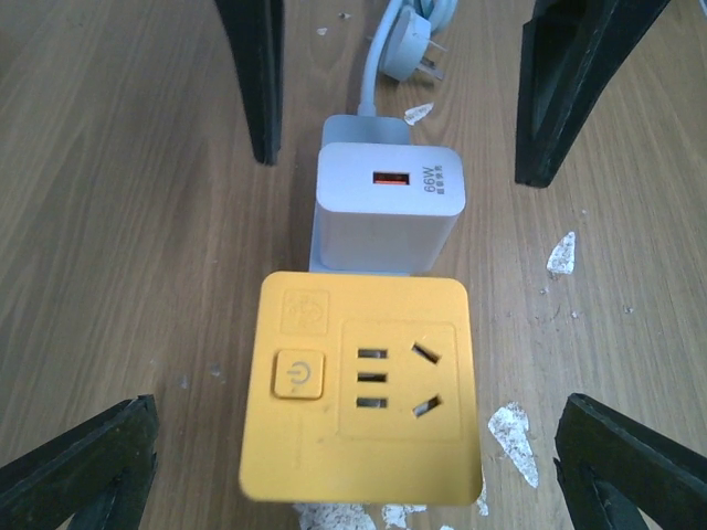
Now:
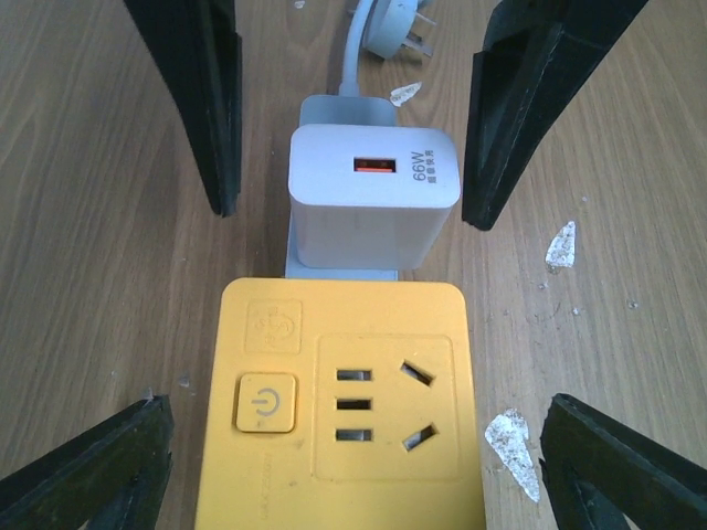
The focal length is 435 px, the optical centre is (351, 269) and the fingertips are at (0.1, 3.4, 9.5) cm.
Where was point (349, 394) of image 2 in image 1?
[368, 369]
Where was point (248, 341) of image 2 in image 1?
[283, 323]
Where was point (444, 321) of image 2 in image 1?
[449, 310]
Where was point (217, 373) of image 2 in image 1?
[257, 350]
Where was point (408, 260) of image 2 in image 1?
[419, 263]
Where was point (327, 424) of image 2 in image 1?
[349, 393]
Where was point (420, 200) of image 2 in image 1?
[430, 209]
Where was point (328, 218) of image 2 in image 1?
[348, 224]
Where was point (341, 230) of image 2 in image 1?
[361, 234]
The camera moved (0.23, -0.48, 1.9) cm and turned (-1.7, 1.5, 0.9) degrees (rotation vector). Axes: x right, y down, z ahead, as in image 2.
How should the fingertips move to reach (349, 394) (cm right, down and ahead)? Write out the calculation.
Same point in image 1: (368, 369)
Lens distortion: small
With the camera's turn undone = (368, 369) rotated by (1.7, -1.5, -0.9) degrees = (358, 355)
Shift in y = 355 − 394 = -39 px
Pixels from centre = 355 − 269 = 86 px
Depth = (focal length × move down − pixels from centre × move ahead) ÷ shift = (435 × (-0.48) − 86 × 1.9) ÷ (-39) = (-208.8 − 163.4) ÷ (-39) = -372.2 ÷ (-39) = 9.5 cm
Right of the camera = (x − centre x) × depth ÷ focal length = (349 − 351) × 9.5 ÷ 435 = 0.0 cm
Down from the camera = (y − centre y) × depth ÷ focal length = (394 − 269) × 9.5 ÷ 435 = 2.7 cm
Offset = (right, down, depth) − fingertips = (0.0, 2.7, 9.5) − (0.1, 3.4, 9.5) = (-0.1, -0.7, 0.0) cm
If I closed now, would that point be between the fingertips? yes
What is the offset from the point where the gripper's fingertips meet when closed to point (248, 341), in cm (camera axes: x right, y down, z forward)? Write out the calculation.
Same point in image 1: (283, 323)
Lens distortion: small
With the camera's turn undone = (283, 323) rotated by (1.7, -1.5, -0.9) degrees = (272, 311)
Shift in y = 311 − 341 = -30 px
Pixels from centre = 311 − 269 = 42 px
Depth = (focal length × move down − pixels from centre × move ahead) ÷ shift = (435 × (-0.48) − 42 × 1.9) ÷ (-30) = (-208.8 − 79.8) ÷ (-30) = -288.6 ÷ (-30) = 9.6 cm
Right of the camera = (x − centre x) × depth ÷ focal length = (248 − 351) × 9.6 ÷ 435 = -2.3 cm
Down from the camera = (y − centre y) × depth ÷ focal length = (341 − 269) × 9.6 ÷ 435 = 1.6 cm
Offset = (right, down, depth) − fingertips = (-2.3, 1.6, 9.6) − (0.1, 3.4, 9.5) = (-2.4, -1.8, 0.1) cm
If I closed now, would that point be between the fingertips? maybe
